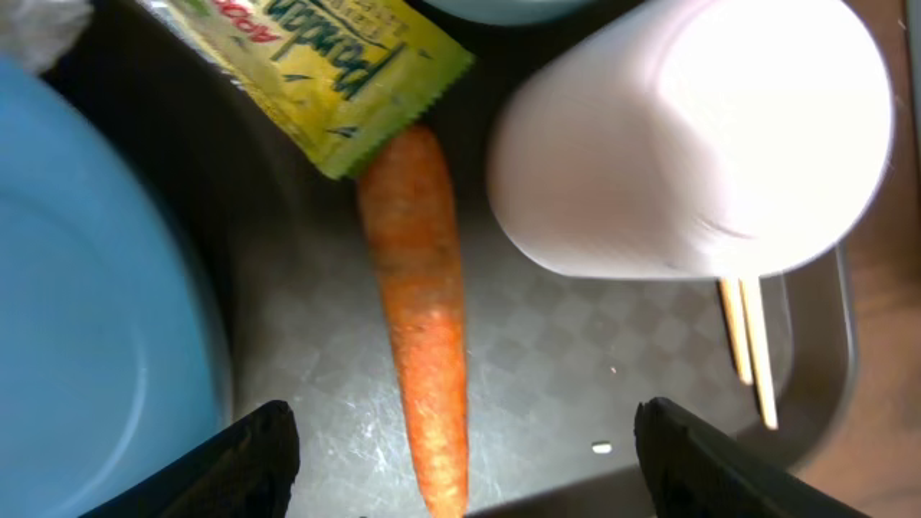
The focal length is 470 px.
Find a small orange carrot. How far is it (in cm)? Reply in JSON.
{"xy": [419, 317], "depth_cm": 13.9}
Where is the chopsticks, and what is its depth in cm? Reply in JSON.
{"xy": [749, 346], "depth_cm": 17.9}
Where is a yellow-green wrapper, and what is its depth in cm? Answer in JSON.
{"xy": [333, 65], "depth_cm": 13.9}
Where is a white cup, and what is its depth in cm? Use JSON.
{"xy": [691, 137], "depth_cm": 8.2}
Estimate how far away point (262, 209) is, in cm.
15.5
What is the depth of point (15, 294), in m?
0.146
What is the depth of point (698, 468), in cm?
6.8
